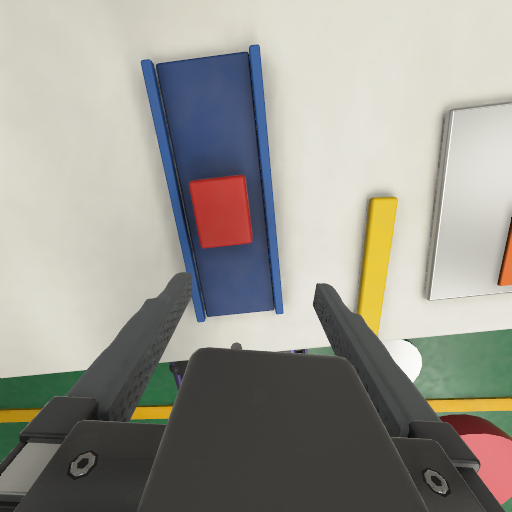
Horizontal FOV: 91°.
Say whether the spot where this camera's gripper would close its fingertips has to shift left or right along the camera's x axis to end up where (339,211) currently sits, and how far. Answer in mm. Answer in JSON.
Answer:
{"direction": "right", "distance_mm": 99}

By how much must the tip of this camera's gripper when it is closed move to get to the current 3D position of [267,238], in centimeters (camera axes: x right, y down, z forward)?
(1.5, -4.3, 12.7)

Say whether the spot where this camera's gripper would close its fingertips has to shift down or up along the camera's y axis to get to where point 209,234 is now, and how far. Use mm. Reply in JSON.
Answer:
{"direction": "up", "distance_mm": 45}

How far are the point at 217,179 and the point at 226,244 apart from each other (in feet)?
0.22

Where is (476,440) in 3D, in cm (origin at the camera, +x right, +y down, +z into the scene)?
(65.1, 54.5, 74.1)

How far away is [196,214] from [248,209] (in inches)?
2.08

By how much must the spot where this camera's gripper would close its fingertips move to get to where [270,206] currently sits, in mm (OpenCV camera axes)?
(17, -76, 104)

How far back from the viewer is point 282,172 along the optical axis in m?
0.28

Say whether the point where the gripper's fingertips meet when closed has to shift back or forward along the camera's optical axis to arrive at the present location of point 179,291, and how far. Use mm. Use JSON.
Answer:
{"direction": "back", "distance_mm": 30}

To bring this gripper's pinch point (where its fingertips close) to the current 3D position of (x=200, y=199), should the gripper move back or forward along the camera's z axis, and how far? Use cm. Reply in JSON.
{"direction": "forward", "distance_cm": 8.1}

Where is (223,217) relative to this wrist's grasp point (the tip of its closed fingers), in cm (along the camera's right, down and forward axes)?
(-3.2, -6.1, 8.7)

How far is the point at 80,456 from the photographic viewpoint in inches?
1.87

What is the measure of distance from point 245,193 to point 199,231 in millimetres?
61

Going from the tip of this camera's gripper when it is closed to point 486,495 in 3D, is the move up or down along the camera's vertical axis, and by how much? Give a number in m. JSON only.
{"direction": "down", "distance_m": 0.032}

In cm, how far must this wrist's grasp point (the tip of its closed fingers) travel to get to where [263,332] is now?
19.8

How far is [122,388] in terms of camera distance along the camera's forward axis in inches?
2.98

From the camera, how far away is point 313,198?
28.8 cm

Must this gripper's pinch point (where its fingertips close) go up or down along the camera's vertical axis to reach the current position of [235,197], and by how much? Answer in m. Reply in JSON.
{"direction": "up", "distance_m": 0.080}

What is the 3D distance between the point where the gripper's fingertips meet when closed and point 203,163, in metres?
0.17

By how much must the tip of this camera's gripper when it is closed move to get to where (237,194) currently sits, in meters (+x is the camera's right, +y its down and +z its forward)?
(-0.017, -0.083, 0.080)
